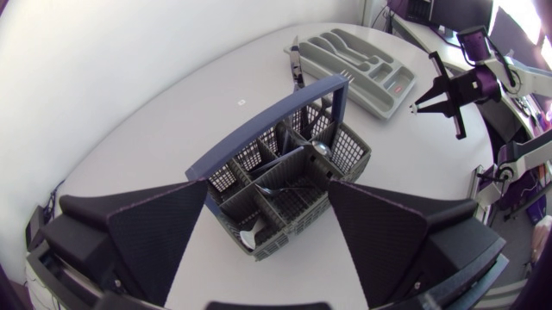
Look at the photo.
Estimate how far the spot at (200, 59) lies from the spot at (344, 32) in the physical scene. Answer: 53.8 cm
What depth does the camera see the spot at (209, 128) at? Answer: 46.4 cm
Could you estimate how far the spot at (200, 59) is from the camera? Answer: 62.9 cm
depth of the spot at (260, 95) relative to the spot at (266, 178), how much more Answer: 25.3 cm
